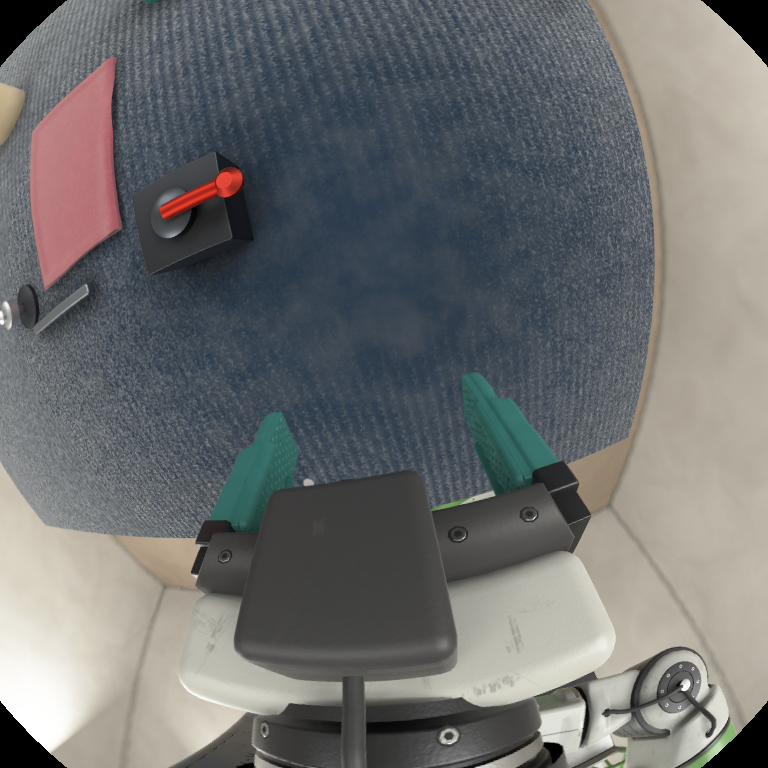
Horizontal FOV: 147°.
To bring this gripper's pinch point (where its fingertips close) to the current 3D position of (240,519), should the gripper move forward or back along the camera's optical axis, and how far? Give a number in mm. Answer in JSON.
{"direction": "back", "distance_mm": 69}

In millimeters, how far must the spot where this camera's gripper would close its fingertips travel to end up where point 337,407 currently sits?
219

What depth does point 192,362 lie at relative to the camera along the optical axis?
1.053ft

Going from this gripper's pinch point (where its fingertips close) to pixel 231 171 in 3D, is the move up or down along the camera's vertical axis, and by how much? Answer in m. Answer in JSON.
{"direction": "up", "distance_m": 0.179}

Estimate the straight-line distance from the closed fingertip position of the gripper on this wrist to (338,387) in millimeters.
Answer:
207

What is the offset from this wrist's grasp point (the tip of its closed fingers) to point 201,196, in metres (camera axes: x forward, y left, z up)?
(0.016, 0.139, 0.165)

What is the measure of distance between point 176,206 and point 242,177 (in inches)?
2.38

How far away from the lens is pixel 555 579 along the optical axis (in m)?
0.044

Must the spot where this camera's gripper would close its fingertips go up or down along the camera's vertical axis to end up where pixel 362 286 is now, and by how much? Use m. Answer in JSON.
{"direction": "up", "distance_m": 0.121}

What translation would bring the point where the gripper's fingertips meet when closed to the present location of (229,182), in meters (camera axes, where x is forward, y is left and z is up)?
(0.013, 0.112, 0.169)

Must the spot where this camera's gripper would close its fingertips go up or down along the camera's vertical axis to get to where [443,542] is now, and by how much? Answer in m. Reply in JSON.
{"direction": "down", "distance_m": 0.019}

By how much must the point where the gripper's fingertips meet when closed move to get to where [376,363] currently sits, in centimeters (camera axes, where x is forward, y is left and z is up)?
(19.3, 0.4, 4.1)

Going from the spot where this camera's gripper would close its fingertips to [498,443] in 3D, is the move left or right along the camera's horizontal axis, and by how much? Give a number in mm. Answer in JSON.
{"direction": "right", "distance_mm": 46}

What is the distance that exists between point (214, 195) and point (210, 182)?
12mm

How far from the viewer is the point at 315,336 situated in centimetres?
32.8

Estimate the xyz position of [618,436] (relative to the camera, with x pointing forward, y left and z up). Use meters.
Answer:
(0.469, -0.471, -0.105)

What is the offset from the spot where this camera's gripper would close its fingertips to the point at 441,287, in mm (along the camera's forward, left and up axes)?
(162, -69, 124)

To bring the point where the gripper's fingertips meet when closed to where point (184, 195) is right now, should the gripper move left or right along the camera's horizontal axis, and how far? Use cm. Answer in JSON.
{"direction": "left", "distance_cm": 15.5}

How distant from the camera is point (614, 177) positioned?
263mm

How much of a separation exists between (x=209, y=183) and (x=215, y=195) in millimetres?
12
